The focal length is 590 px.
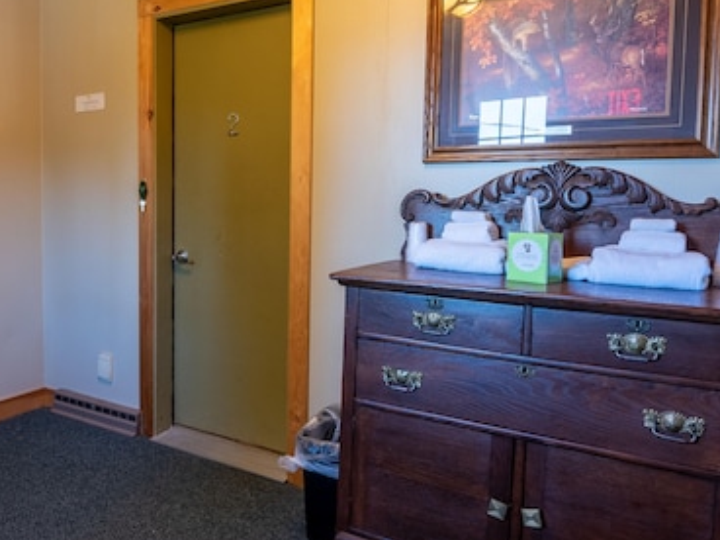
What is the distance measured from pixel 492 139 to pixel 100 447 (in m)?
2.23

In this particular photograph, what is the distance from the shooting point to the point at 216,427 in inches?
114

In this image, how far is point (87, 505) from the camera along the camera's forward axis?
87.0 inches

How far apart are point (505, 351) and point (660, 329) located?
341 mm

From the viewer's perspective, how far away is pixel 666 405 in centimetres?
145

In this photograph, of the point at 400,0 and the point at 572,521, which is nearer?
the point at 572,521

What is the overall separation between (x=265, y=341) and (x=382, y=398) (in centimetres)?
111

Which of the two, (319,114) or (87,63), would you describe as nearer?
(319,114)

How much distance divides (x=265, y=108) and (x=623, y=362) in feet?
5.82

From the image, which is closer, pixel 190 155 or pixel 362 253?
pixel 362 253

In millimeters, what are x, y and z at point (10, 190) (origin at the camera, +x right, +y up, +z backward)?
(-1846, 417, -2856)

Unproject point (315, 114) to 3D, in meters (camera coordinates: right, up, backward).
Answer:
(-0.18, 0.63, -2.32)

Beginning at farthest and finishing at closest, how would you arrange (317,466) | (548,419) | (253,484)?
(253,484), (317,466), (548,419)

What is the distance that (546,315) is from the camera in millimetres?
1521

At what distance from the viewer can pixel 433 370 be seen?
5.42ft

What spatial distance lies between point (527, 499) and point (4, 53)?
10.00 ft

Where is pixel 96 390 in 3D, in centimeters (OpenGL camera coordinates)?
(-141, -64, -300)

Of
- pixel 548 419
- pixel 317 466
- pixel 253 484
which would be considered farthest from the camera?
pixel 253 484

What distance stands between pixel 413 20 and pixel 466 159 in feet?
1.82

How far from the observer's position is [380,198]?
225 centimetres

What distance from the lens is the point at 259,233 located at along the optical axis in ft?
8.73

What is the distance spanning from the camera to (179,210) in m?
2.82

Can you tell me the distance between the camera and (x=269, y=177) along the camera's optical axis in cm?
260
